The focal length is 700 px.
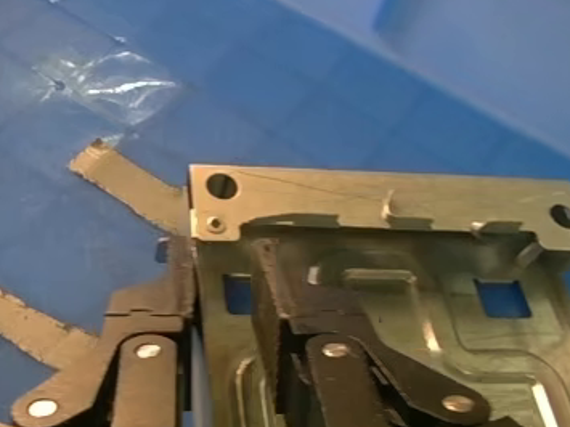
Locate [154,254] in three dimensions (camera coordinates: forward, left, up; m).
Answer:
(0.199, 0.038, -0.012)

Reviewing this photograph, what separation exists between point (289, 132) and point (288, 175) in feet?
0.231

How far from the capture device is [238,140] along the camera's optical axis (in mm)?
236

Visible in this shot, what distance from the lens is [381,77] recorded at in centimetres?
27.4

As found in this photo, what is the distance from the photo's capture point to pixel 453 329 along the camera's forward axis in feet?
0.596

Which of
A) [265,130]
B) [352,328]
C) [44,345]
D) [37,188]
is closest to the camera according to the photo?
[352,328]

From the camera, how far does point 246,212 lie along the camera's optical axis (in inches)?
6.66

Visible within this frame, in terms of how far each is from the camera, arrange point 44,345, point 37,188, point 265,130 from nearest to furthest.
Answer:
point 44,345
point 37,188
point 265,130

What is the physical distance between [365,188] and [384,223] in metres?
0.010

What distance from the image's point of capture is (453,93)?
0.908 feet

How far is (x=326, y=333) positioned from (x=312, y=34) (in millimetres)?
186

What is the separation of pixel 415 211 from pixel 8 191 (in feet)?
0.379

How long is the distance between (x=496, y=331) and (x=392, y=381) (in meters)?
0.086

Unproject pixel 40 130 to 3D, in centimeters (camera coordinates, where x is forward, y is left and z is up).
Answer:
(21.8, 7.8, 2.7)

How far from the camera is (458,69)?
0.893 feet

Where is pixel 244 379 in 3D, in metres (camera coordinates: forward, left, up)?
(0.150, 0.009, -0.036)

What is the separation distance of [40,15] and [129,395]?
0.197m

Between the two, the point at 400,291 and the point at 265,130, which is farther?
the point at 265,130

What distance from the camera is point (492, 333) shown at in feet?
0.601

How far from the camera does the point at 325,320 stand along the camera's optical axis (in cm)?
12.3

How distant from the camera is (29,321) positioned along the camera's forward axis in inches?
6.93

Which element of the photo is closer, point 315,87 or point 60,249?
point 60,249
